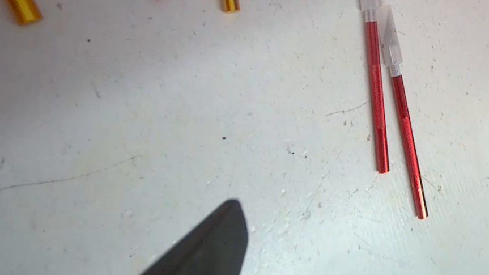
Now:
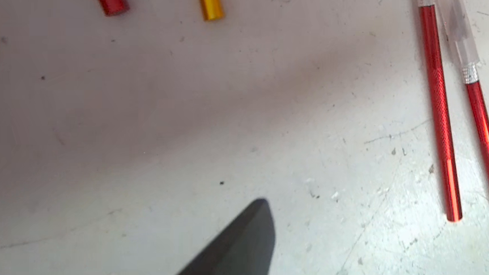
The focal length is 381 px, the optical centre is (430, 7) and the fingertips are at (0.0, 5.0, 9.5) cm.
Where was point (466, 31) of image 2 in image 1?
[395, 41]
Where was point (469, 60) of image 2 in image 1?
[396, 61]
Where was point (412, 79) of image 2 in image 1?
[359, 72]
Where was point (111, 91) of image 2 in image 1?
[144, 56]
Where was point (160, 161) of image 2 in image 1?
[177, 117]
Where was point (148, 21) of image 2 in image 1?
[179, 6]
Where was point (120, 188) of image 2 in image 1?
[143, 137]
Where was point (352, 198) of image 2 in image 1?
[316, 156]
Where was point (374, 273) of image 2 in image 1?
[328, 214]
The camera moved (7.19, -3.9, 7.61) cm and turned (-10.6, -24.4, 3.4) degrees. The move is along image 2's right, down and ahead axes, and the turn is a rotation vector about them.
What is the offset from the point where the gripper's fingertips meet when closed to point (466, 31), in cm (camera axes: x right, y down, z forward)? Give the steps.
Match in image 1: (395, 41)
Lens distortion: small
Corrected for the turn = (395, 41) rotated by (10.6, 24.4, -3.4) degrees = (563, -34)
Disparity in x = 563 - 466 = 97 px
Pixels from centre = 563 - 430 = 133 px
Depth = (focal length * move right - pixels from centre * move ahead) / disparity = (381 * 7.19 - 133 * 7.61) / 97 = (2739.39 - 1012.13) / 97 = 1727.26 / 97 = 17.8 cm
Right of the camera = (x - centre x) * depth / focal length = (466 - 430) * 17.8 / 381 = 1.7 cm
Down from the camera = (y - centre y) * depth / focal length = (31 - 7) * 17.8 / 381 = 1.1 cm
From the fingertips = (right, down, depth) - fingertips = (1.7, 1.1, 17.8) - (0.0, 5.0, 9.5) = (1.7, -3.9, 8.3) cm
Between the fingers? no
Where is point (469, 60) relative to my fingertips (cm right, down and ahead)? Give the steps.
Match in image 1: (396, 61)
Lens distortion: small
Corrected for the turn = (396, 61) rotated by (10.6, 24.4, -3.4) degrees = (565, -13)
Disparity in x = 565 - 469 = 96 px
Pixels from centre = 565 - 430 = 135 px
Depth = (focal length * move right - pixels from centre * move ahead) / disparity = (381 * 7.19 - 135 * 7.61) / 96 = (2739.39 - 1027.35) / 96 = 1712.04 / 96 = 17.8 cm
Right of the camera: about 1.8 cm
Down from the camera: about 2.3 cm
From the fingertips = (right, down, depth) - fingertips = (1.8, 2.3, 17.8) - (0.0, 5.0, 9.5) = (1.8, -2.7, 8.3) cm
Between the fingers? no
